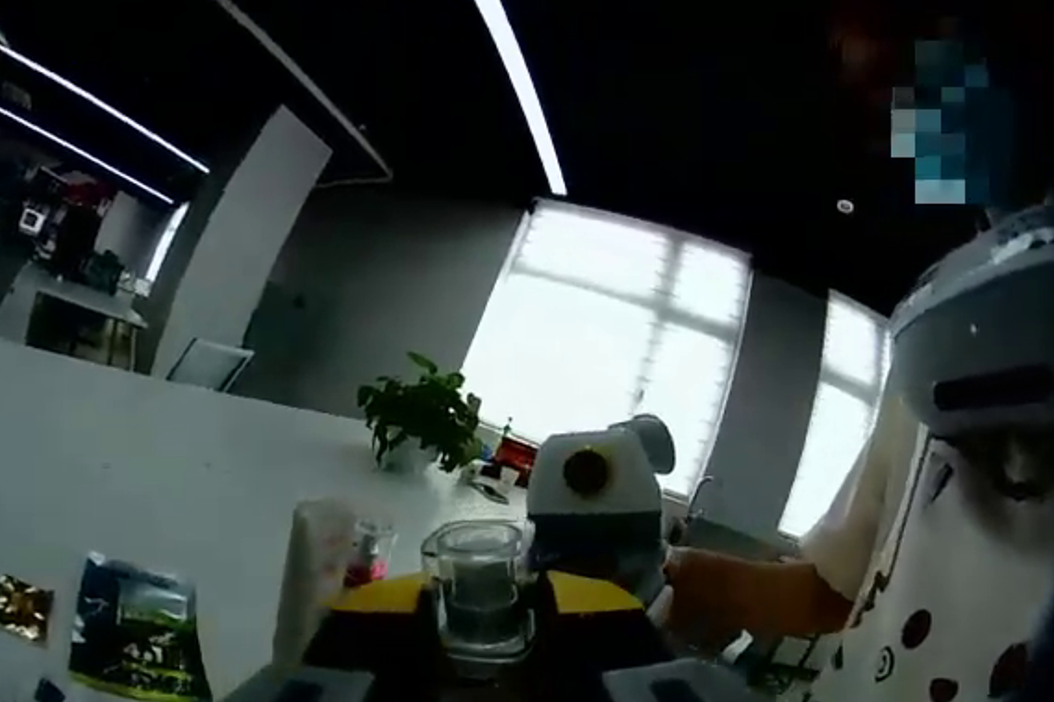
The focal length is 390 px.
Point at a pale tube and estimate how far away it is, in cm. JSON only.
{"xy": [319, 556], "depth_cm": 19.3}
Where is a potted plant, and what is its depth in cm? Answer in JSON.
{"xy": [425, 408], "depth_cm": 105.2}
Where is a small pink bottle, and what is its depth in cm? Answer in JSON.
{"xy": [369, 551], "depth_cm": 24.5}
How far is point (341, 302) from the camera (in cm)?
309.5
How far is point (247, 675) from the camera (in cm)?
20.5
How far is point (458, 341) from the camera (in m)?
2.778
